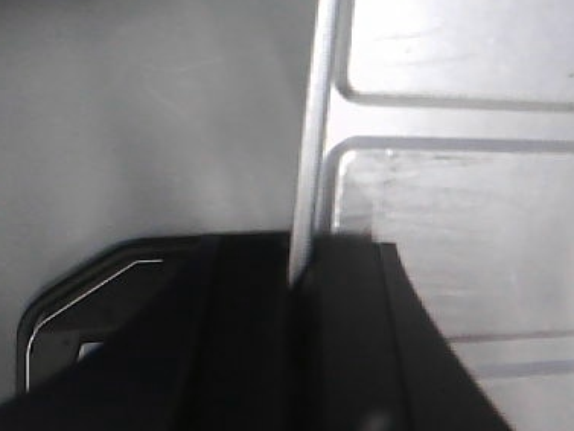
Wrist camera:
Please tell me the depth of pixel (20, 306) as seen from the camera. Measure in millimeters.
approximately 1098 millimeters

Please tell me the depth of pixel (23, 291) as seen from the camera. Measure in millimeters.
approximately 1057 millimeters

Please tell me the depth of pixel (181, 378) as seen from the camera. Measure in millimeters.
approximately 84 millimeters

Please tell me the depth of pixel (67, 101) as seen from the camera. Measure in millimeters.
approximately 982 millimeters

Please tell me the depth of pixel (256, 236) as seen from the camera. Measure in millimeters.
approximately 123 millimeters

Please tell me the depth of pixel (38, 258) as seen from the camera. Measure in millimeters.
approximately 1007 millimeters

